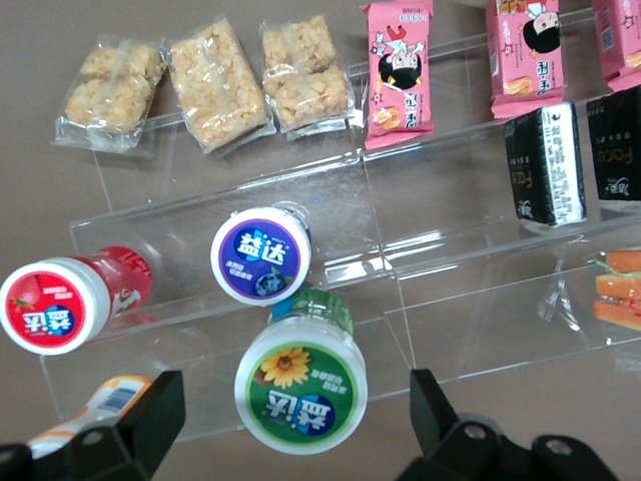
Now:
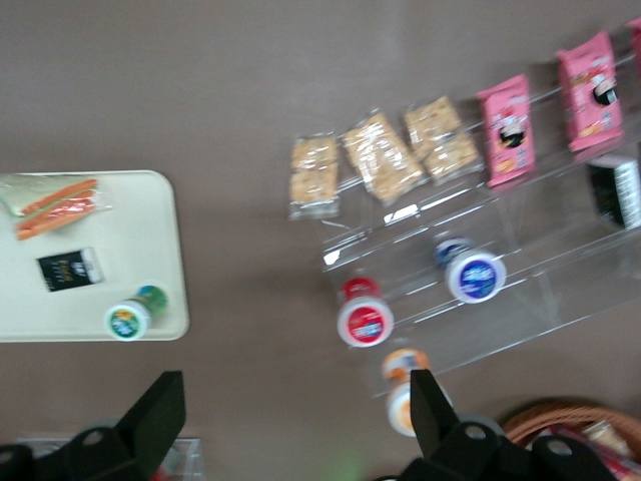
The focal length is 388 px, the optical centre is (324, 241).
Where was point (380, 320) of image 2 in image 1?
[73, 304]
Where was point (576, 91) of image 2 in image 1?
[503, 21]
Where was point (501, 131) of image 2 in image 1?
[384, 61]
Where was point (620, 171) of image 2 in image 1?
[548, 116]
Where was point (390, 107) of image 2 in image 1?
[249, 25]
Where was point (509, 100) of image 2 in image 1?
[399, 16]
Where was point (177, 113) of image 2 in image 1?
out of view
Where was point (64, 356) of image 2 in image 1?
out of view
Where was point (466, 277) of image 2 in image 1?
[240, 246]
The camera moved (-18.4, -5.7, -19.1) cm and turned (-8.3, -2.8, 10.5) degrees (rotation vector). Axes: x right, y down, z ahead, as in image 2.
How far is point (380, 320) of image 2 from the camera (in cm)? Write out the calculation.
Match in image 1: (73, 304)
Lens distortion: small
Corrected for the turn = (73, 304) rotated by (8.3, 2.8, -10.5) degrees = (114, 287)
Parallax in x = 114 - 380 = -266 px
Pixels from centre = 114 - 324 = -210 px
Depth = (focal length * move right - pixels from centre * move ahead) / parallax = (388 * (-18.4) - (-210) * (-19.1)) / (-266) = (-7139.2 - 4011) / (-266) = -11150.2 / (-266) = 41.9 cm
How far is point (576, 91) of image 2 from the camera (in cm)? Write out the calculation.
Match in image 1: (503, 21)
Lens distortion: small
Corrected for the turn = (503, 21) rotated by (8.3, 2.8, -10.5) degrees = (493, -103)
Parallax in y = -103 - 91 = -194 px
Pixels from centre = -103 - 241 = -344 px
Depth = (focal length * move down - pixels from centre * move ahead) / parallax = (388 * (-5.7) - (-344) * (-19.1)) / (-194) = (-2211.6 - 6570.4) / (-194) = -8782 / (-194) = 45.3 cm
